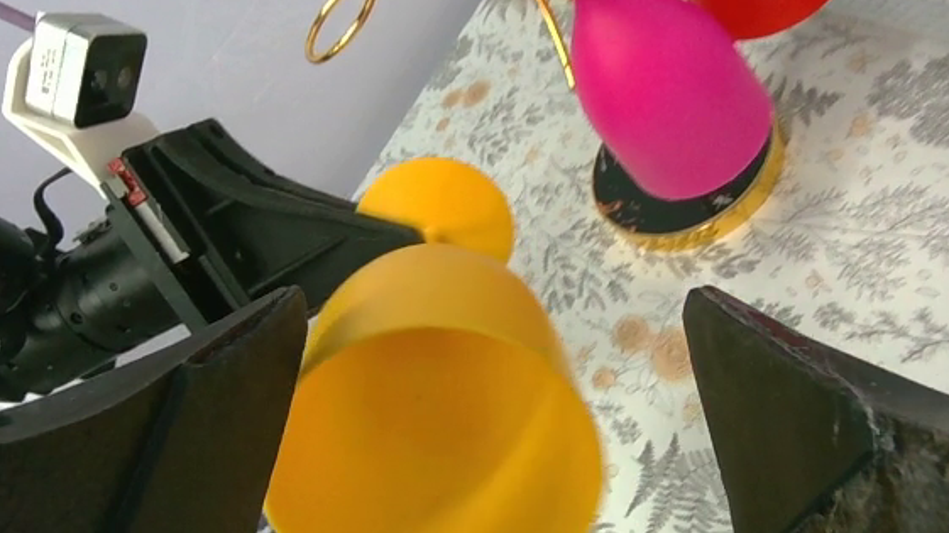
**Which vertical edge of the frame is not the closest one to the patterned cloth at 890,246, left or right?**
left

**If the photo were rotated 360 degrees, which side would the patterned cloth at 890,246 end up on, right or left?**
right

